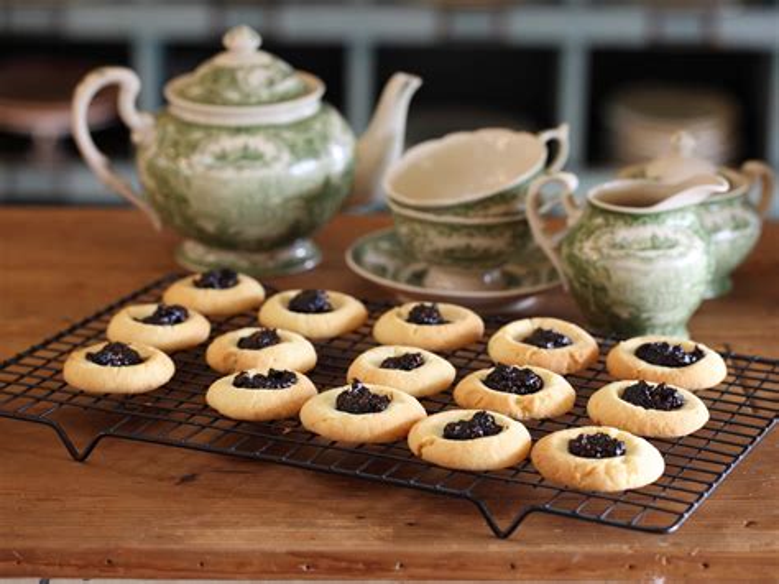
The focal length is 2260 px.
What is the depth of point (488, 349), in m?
1.294
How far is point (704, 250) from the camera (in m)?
1.346
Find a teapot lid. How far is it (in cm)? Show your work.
Pixel: (240, 74)
Opposite edges: (175, 79), (303, 76)
Size in the image = √((303 - 175)² + (79 - 76)²) = 128 px
Real size ≈ 8.3 cm
Depth = focal length × real size / size in the image = 2260 × 8.3 / 128 = 146.5 cm
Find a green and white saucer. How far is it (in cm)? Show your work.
Pixel: (436, 287)
Opposite edges: (347, 262), (557, 285)
Size in the image = √((557 - 347)² + (285 - 262)²) = 211 px
Real size ≈ 13.6 cm
Depth = focal length × real size / size in the image = 2260 × 13.6 / 211 = 145.7 cm
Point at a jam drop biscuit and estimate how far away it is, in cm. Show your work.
Pixel: (597, 459)
Opposite edges: (531, 454), (664, 464)
Size in the image = √((664 - 531)² + (464 - 454)²) = 133 px
Real size ≈ 6.8 cm
Depth = focal length × real size / size in the image = 2260 × 6.8 / 133 = 115.5 cm
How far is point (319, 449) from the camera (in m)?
1.217
